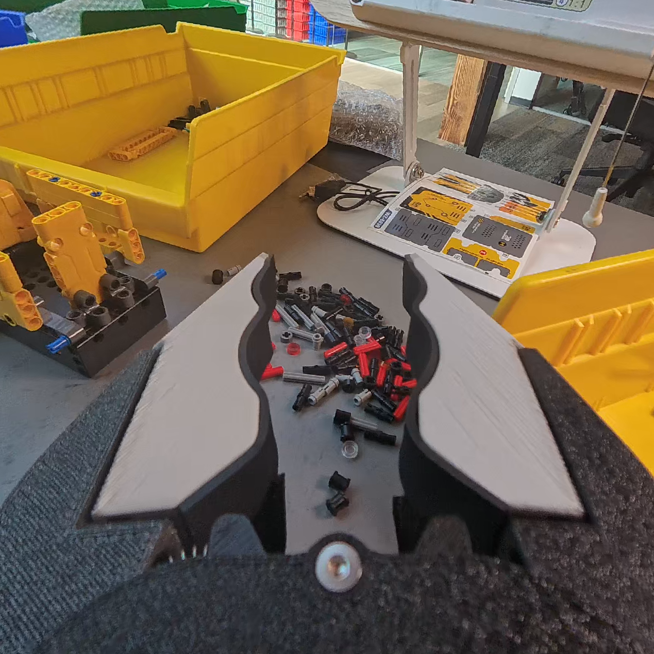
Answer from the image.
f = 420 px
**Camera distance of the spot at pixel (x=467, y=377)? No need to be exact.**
~8 cm

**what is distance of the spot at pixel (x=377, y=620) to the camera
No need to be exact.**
~5 cm

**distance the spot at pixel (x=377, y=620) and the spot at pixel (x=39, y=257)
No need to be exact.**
~29 cm

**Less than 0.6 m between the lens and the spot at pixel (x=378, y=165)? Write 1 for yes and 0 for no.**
1

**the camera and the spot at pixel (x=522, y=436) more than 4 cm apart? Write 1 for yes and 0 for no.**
1

